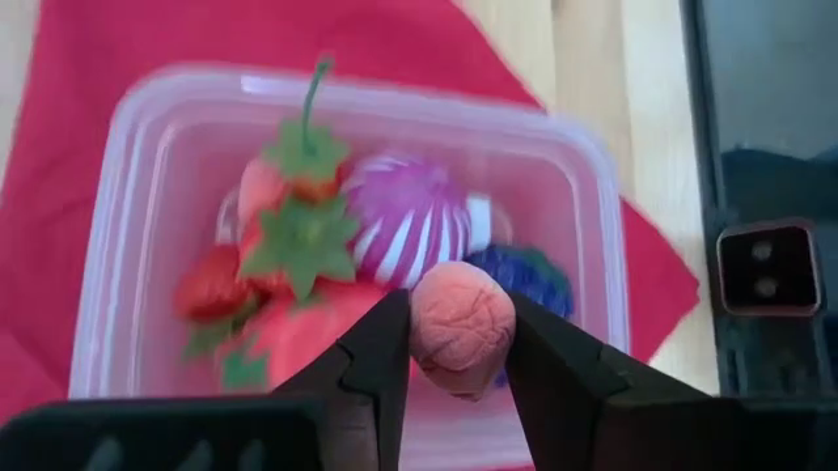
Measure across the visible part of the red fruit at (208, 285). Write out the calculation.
True size: about 2.2 cm
Edge pixels: (200, 259), (219, 318)
Apparent size = sqrt((219 - 200)^2 + (318 - 259)^2) = 62 px
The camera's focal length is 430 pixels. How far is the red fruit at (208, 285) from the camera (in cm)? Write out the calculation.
Depth = focal length * true size / apparent size = 430 * 2.2 / 62 = 15.3 cm
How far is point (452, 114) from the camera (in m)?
0.154
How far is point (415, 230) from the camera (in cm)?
14.8
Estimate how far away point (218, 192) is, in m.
0.173
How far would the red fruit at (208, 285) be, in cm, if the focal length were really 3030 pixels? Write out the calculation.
Depth = focal length * true size / apparent size = 3030 * 2.2 / 62 = 107.5 cm
